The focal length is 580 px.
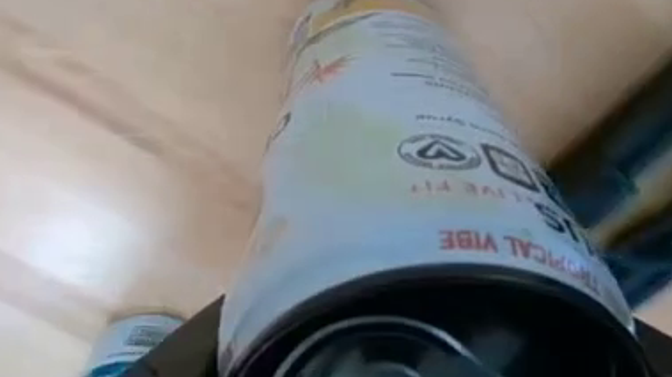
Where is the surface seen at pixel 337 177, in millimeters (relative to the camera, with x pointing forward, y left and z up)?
(84, 0, 1)

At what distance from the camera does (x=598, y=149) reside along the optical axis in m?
0.217

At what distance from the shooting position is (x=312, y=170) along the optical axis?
3.55 inches

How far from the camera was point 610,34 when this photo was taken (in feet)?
0.670

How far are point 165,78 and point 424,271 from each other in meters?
0.177

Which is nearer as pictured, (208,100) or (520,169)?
(520,169)

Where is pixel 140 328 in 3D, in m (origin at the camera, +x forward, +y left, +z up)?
(0.264, 0.089, -0.064)

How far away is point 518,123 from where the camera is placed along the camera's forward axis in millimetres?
223

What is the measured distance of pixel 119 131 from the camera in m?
0.229

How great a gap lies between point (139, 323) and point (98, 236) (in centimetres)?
4.5

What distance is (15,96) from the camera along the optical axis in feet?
0.731

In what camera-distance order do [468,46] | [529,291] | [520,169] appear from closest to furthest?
[529,291], [520,169], [468,46]

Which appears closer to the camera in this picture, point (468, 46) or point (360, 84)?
point (360, 84)

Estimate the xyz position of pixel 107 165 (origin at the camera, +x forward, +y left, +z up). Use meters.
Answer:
(0.236, 0.092, 0.009)

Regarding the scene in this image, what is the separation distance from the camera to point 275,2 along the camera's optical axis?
20.3 centimetres

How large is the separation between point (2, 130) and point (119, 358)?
4.09 inches

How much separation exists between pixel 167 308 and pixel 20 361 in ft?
0.298

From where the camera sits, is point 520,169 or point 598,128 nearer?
point 520,169

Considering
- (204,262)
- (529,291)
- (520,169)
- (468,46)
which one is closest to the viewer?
(529,291)

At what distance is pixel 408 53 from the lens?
0.125 m

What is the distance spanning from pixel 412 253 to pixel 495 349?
0.054ft

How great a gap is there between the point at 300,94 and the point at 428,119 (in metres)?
0.037

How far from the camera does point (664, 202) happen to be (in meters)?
0.226
